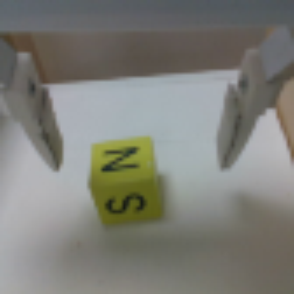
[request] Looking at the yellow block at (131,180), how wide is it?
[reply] ~3.5 cm
